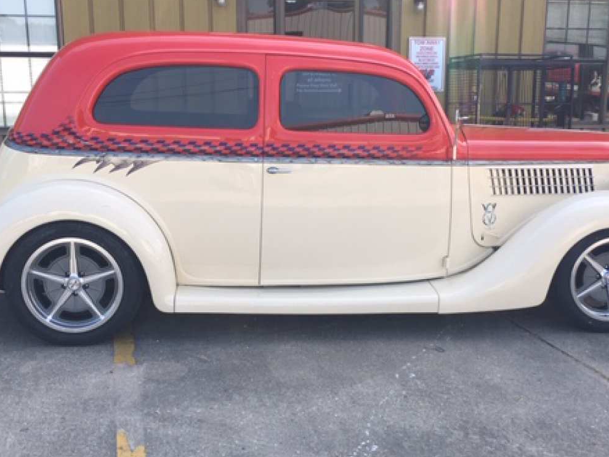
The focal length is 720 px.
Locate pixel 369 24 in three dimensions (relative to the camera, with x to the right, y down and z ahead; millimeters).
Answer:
(883, -2778, 9933)

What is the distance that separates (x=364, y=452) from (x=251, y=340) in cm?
159

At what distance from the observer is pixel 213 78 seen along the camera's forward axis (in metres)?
4.55

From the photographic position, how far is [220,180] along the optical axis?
14.8 feet

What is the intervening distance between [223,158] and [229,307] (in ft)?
3.01

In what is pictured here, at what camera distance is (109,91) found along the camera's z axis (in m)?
4.52

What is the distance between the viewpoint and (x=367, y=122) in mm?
4678

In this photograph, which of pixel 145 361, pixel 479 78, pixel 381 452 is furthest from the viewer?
pixel 479 78

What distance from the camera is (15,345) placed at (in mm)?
4552

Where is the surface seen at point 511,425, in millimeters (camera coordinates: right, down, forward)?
(1015, 966, 3535)

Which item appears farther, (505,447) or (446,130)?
(446,130)

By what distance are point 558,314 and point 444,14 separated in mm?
6195

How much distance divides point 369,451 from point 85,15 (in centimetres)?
762

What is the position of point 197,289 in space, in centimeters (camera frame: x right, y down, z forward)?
(-67, 38, 458)

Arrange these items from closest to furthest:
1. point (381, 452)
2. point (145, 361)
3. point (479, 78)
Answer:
point (381, 452)
point (145, 361)
point (479, 78)

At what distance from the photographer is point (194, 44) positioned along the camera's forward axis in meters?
4.58

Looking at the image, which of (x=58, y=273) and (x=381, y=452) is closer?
(x=381, y=452)

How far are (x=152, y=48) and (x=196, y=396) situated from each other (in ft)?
7.14

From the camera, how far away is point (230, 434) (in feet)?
11.2

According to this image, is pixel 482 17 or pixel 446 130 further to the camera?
pixel 482 17

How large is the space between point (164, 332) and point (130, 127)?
4.50ft

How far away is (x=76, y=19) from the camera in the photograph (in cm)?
918

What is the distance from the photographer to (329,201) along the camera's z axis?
4.59 metres
